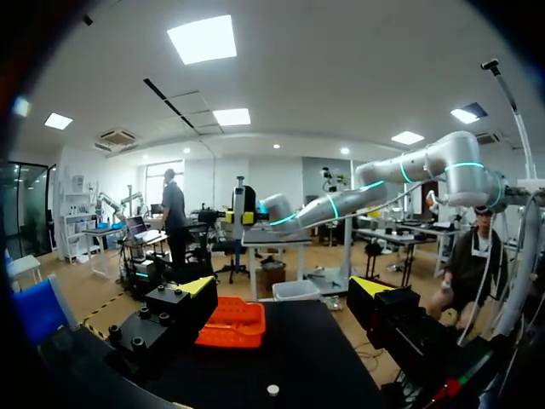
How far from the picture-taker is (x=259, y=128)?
3.407 meters

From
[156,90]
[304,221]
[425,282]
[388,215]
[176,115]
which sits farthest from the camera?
[388,215]

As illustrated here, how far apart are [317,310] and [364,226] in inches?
191.82

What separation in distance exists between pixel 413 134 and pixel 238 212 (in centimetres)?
420.9

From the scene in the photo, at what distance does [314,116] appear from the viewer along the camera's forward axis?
2.854 meters

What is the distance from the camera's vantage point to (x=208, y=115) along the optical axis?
2588mm

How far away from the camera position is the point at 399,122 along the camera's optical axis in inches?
100.09

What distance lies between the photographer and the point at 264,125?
3290mm

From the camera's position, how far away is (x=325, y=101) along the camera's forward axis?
91.38 inches

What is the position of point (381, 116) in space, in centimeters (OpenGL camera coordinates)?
(176.3, 171.7, -250.9)

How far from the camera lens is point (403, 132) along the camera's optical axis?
2961 mm

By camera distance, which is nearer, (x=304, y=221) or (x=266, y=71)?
(x=304, y=221)

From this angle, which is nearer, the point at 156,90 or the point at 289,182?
the point at 156,90

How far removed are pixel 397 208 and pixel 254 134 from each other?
4331 millimetres

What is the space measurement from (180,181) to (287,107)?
399.7cm

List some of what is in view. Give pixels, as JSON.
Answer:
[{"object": "small white stopper", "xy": [272, 391]}]

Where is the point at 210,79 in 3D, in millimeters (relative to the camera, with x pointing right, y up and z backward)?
(-862, 1635, -1639)

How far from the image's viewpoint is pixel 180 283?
52.61 inches
